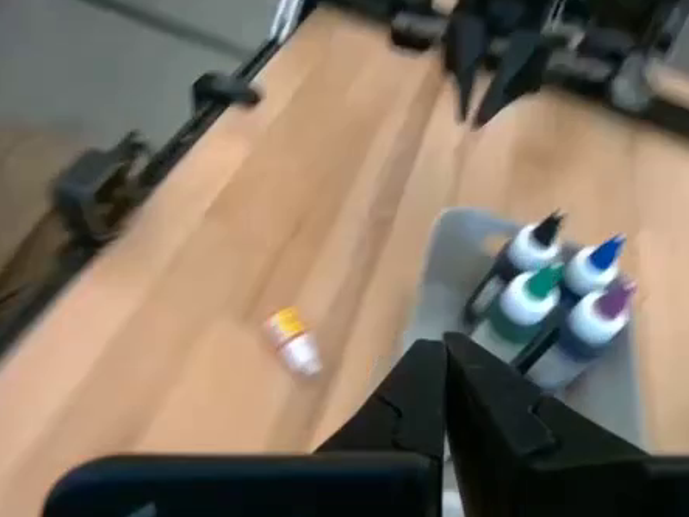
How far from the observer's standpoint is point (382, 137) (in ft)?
1.652

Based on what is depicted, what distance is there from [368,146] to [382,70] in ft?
0.462

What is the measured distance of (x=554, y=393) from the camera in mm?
331

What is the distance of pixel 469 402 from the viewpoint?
0.078 m

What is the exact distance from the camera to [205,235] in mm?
393

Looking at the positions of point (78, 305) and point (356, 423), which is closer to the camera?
point (356, 423)

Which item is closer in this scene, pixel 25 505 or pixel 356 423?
pixel 356 423

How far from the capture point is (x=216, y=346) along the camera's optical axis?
337 mm

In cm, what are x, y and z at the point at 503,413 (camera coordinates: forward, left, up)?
(6.7, -2.2, -2.1)

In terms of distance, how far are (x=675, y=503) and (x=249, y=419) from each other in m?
0.300

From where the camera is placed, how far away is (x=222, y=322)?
34.9 centimetres

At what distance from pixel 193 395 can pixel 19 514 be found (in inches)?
3.84

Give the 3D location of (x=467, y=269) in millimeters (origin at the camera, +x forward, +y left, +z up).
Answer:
(375, -95, -8)

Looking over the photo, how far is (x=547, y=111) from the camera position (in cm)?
59.0

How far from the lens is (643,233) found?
1.578 ft

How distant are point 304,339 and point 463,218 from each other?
135mm

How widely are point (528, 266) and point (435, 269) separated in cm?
8.6

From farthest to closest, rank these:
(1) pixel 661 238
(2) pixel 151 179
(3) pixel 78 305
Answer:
1. (1) pixel 661 238
2. (2) pixel 151 179
3. (3) pixel 78 305

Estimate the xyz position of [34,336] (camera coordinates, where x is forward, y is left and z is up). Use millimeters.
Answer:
(324, 188, -48)

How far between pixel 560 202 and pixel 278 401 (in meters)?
0.342

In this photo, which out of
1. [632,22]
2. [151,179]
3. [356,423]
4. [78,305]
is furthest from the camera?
[632,22]

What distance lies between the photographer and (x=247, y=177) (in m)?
0.437

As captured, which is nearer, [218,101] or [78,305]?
[78,305]
